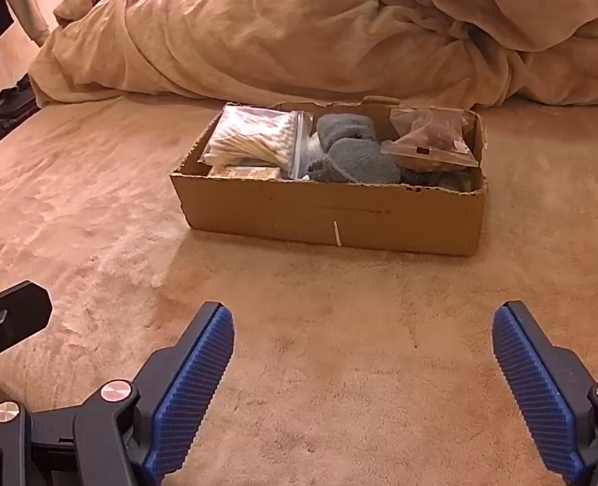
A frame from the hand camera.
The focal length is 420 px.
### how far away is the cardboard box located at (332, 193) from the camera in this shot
~299 mm

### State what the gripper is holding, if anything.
nothing

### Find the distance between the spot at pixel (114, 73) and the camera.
~672 mm

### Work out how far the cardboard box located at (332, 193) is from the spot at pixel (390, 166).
~52 mm

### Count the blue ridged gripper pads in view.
There are two blue ridged pads.

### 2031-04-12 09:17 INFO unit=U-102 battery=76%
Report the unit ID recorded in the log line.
U-102

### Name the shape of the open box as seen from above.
rectangular

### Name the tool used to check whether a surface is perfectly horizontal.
a spirit level

